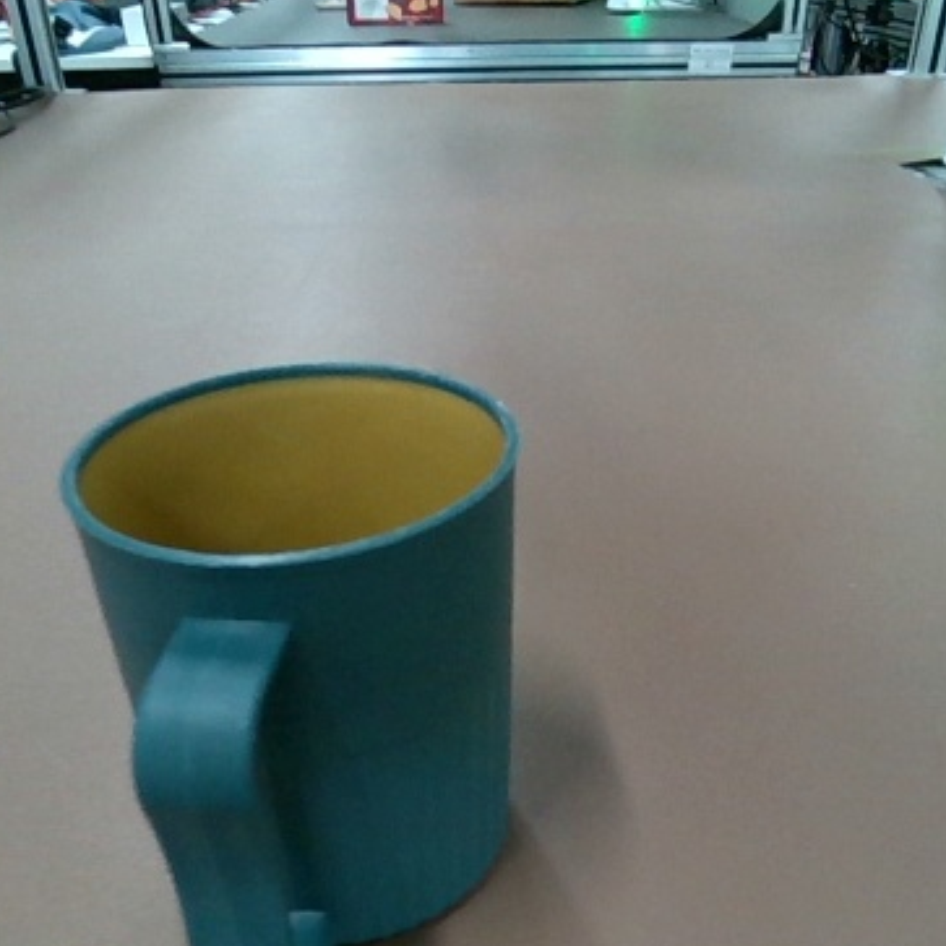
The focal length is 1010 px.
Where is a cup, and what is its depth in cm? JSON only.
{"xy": [319, 629], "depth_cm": 15.7}
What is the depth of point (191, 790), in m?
0.142
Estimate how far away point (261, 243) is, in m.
0.680
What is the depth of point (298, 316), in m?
0.548
